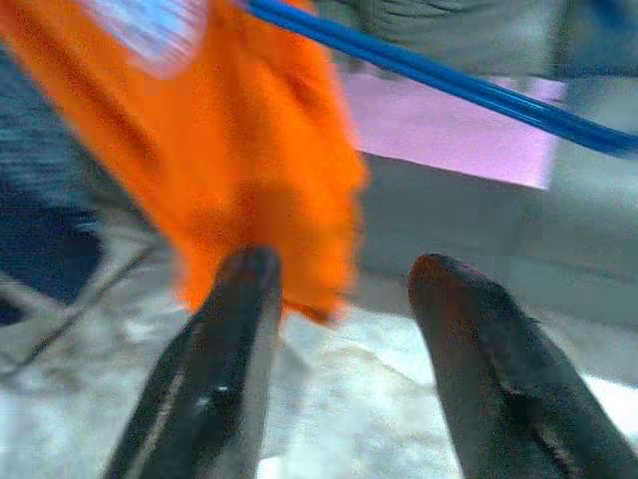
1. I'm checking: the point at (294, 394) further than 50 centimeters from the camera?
yes
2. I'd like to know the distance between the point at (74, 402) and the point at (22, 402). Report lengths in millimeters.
~139 millimeters
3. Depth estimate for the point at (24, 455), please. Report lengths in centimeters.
~84.4 centimeters
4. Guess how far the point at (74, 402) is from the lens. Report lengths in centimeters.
~91.1 centimeters
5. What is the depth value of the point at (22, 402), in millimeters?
~937 millimeters
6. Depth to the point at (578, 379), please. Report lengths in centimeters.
~6.1 centimeters
